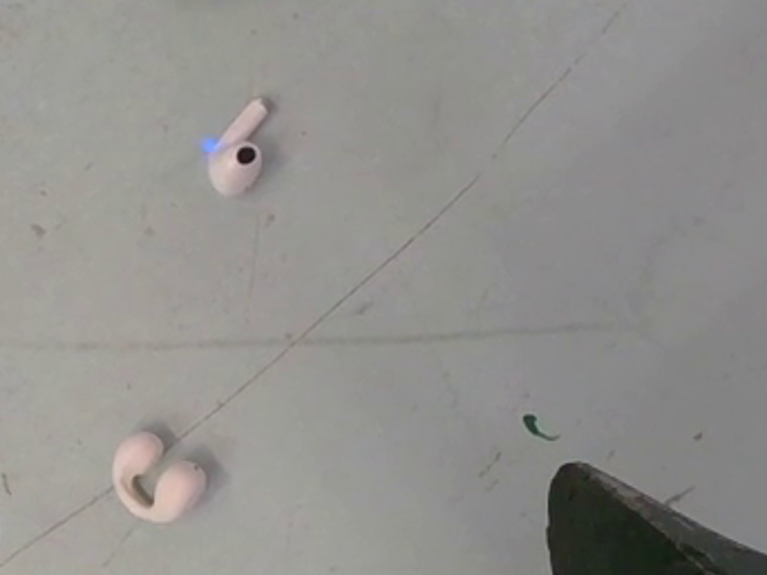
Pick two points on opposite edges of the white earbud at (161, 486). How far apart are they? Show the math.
Actual span ≈ 2.7 cm
Edge pixels: (116, 455), (191, 508)
Apparent span = √((191 − 116)² + (508 − 455)²) = 92 px
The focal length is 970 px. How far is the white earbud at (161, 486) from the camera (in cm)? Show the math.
Depth = focal length × actual span / apparent span = 970 × 2.7 / 92 = 28.5 cm
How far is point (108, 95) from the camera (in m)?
0.293
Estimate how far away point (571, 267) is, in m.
0.298
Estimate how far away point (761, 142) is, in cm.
30.4
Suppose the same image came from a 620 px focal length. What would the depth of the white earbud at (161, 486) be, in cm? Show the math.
Depth = focal length × actual span / apparent span = 620 × 2.7 / 92 = 18.2 cm
